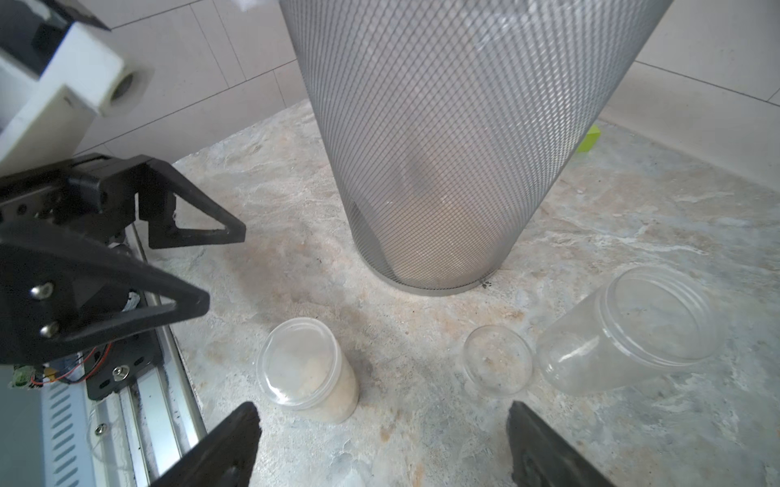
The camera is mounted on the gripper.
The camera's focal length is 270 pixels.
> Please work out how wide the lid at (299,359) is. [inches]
2.2 in wide.
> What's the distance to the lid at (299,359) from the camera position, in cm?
Around 18.3 cm.
